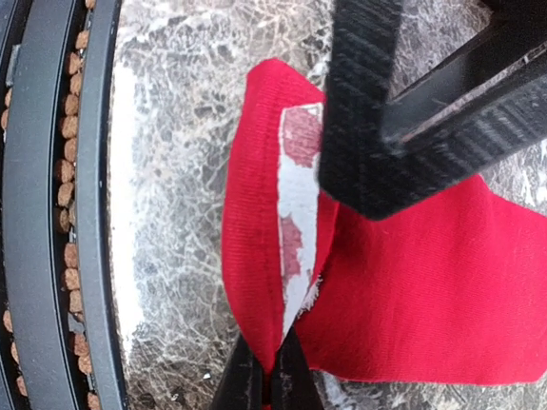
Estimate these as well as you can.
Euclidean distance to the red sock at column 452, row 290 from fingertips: 0.074 m
